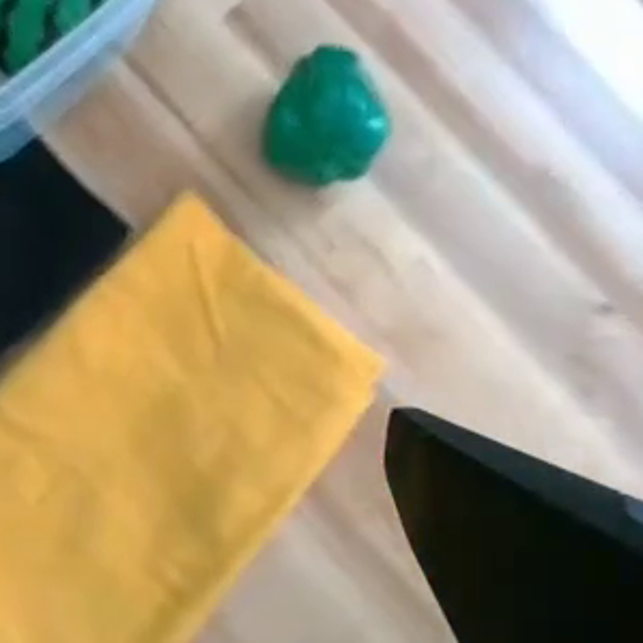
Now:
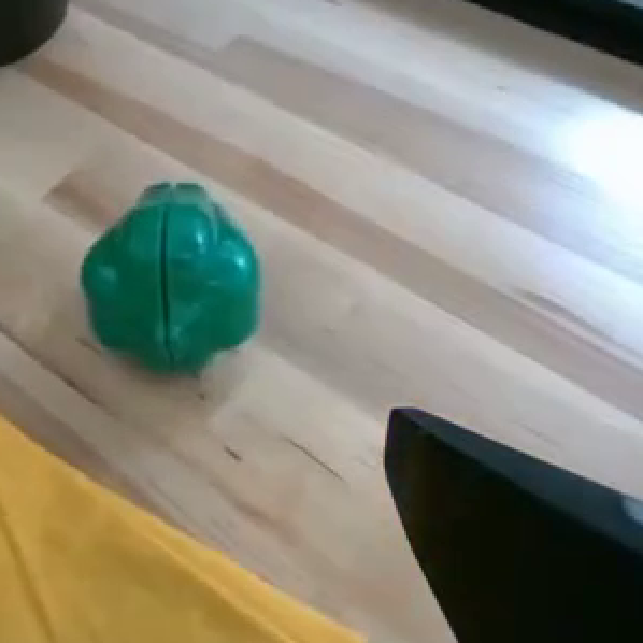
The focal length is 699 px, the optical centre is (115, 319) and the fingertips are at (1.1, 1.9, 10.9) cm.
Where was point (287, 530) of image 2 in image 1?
[352, 296]
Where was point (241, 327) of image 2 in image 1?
[362, 169]
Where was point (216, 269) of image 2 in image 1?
[365, 132]
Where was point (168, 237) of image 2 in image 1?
[344, 104]
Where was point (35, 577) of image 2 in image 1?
[210, 302]
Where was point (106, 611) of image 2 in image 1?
[248, 326]
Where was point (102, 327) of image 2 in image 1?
[271, 151]
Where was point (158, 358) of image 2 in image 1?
[305, 178]
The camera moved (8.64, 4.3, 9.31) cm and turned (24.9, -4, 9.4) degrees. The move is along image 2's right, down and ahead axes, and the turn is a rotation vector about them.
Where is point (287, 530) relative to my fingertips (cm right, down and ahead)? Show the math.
In image 1: (352, 296)
Lens distortion: small
Corrected for the turn = (352, 296) rotated by (-24.9, 4, -9.4) degrees = (447, 569)
Parallax in x = 447 - 287 = 160 px
Pixels from centre = 447 - 115 = 332 px
Depth = (focal length * move right - pixels from centre * move ahead) / parallax = (699 * 8.64 - 332 * 9.31) / 160 = (6039.36 - 3090.92) / 160 = 2948.44 / 160 = 18.4 cm
Right of the camera = (x - centre x) * depth / focal length = (287 - 115) * 18.4 / 699 = 4.5 cm
Down from the camera = (y - centre y) * depth / focal length = (530 - 319) * 18.4 / 699 = 5.6 cm
Offset = (right, down, depth) - fingertips = (4.5, 5.6, 18.4) - (1.1, 1.9, 10.9) = (3.4, 3.7, 7.5) cm
Would closing now pinch that exact spot? no
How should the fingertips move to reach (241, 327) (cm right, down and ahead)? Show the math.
In image 1: (362, 169)
Lens distortion: small
Corrected for the turn = (362, 169) rotated by (-24.9, 4, -9.4) degrees = (413, 433)
Parallax in x = 413 - 241 = 172 px
Pixels from centre = 413 - 115 = 298 px
Depth = (focal length * move right - pixels from centre * move ahead) / parallax = (699 * 8.64 - 298 * 9.31) / 172 = (6039.36 - 2774.38) / 172 = 3264.98 / 172 = 19.0 cm
Right of the camera = (x - centre x) * depth / focal length = (241 - 115) * 19.0 / 699 = 3.4 cm
Down from the camera = (y - centre y) * depth / focal length = (327 - 319) * 19.0 / 699 = 0.2 cm
Offset = (right, down, depth) - fingertips = (3.4, 0.2, 19.0) - (1.1, 1.9, 10.9) = (2.3, -1.7, 8.1) cm
Would closing now pinch that exact spot? no
